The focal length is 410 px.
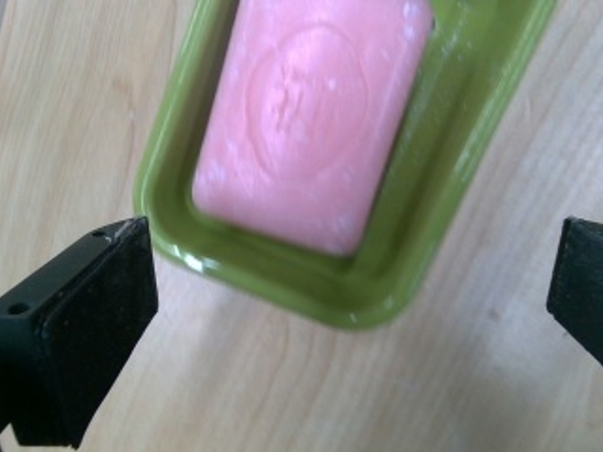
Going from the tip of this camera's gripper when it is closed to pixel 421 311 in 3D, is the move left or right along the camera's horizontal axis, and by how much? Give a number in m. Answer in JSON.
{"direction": "right", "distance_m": 0.035}

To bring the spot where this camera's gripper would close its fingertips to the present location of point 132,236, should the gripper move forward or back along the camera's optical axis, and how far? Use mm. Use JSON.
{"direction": "back", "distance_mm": 30}

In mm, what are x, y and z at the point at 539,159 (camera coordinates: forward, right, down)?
(147, 87, -24)

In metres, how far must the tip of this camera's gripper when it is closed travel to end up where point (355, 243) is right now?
0.005

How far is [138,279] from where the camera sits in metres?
0.085

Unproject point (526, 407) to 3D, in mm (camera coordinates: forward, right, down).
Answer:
(163, 91, 74)

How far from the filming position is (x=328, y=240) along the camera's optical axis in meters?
0.116

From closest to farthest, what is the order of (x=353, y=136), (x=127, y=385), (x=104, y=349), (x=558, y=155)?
(x=104, y=349), (x=353, y=136), (x=558, y=155), (x=127, y=385)

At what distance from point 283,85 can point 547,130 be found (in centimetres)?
10.0

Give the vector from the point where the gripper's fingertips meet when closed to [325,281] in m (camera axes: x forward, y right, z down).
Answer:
(0.018, -0.005, 0.011)

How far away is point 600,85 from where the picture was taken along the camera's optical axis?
0.141 m

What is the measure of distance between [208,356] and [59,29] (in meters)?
0.139

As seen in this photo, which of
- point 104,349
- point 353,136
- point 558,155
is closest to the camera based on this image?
point 104,349

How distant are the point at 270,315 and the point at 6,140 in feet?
0.411

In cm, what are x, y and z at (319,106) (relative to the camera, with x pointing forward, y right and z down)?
(10.8, 0.5, -3.2)

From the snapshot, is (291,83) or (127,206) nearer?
(291,83)

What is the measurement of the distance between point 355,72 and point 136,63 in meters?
0.092

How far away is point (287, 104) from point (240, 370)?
112 millimetres

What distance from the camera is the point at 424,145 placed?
0.440ft

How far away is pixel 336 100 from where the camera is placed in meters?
0.107

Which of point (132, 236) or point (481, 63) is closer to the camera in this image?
point (132, 236)

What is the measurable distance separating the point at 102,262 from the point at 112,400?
0.134 meters

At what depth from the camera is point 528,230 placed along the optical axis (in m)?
0.151

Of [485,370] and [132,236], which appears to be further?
[485,370]

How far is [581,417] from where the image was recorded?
16.2cm

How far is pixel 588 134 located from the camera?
0.473 ft

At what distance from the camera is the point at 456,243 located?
0.505 ft
